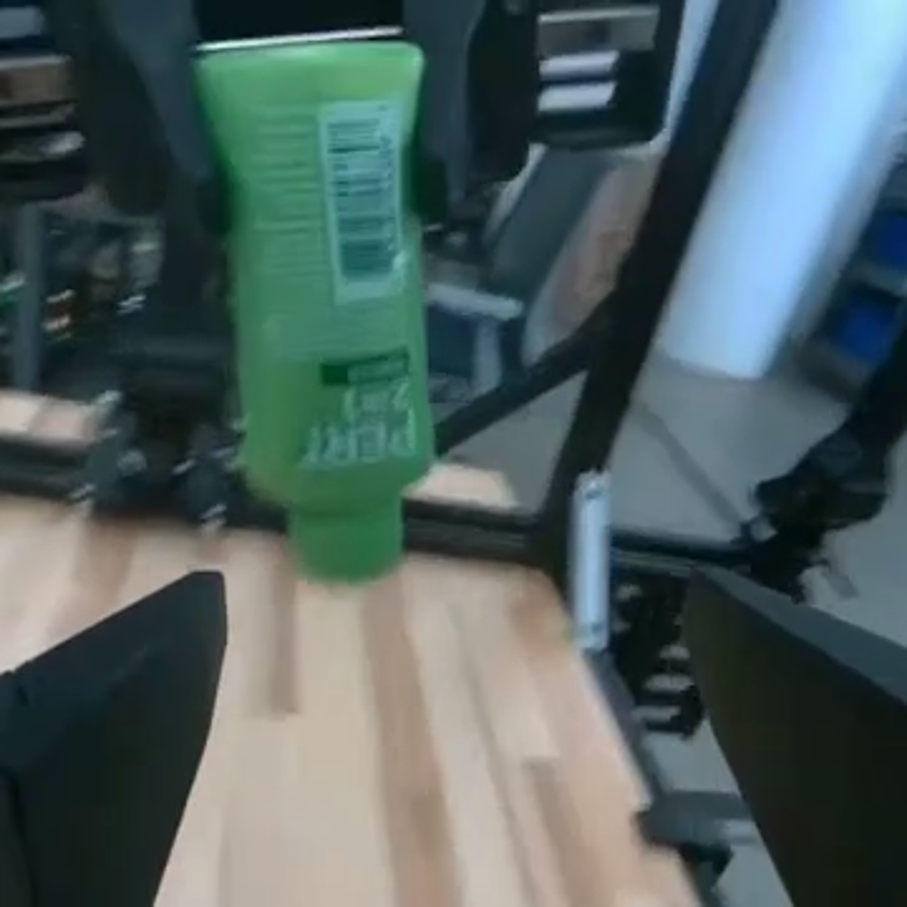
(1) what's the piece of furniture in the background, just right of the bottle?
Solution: an office chair
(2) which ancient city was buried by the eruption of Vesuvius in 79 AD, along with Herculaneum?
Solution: Pompeii
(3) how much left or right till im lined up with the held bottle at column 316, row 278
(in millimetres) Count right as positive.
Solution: -23
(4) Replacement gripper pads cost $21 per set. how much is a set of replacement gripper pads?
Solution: $21
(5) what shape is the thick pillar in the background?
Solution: cylindrical
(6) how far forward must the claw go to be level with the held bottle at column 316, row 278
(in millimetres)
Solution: 41
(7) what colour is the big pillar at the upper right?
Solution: white
